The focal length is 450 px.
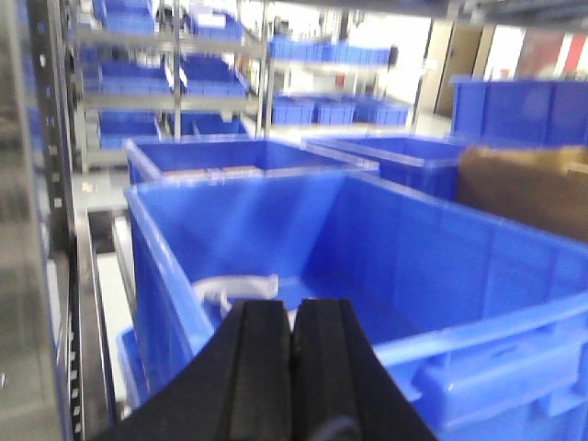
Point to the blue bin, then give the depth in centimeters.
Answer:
(477, 275), 46.1 centimeters

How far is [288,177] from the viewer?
64.1cm

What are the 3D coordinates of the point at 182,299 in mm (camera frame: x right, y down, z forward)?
(-62, 61, 277)

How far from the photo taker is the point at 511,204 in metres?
0.68

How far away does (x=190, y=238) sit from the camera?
1.994 feet

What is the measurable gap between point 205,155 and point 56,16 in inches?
14.23

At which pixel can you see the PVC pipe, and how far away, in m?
(231, 288), 0.607 m

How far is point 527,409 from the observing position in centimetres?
28.4

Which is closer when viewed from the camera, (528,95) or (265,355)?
(265,355)

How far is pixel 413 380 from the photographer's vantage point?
247 millimetres

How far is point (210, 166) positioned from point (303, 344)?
2.941 feet

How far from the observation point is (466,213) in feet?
1.53

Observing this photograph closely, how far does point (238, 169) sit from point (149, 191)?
43.9cm

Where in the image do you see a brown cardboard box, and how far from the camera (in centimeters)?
[533, 187], 62.7 centimeters

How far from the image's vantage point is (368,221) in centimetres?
62.7

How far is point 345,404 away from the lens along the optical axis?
0.08m

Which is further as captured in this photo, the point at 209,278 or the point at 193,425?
the point at 209,278

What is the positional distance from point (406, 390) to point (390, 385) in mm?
183

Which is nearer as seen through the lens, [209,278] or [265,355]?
[265,355]

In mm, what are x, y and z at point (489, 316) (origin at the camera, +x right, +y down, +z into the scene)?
(204, 116, 452)
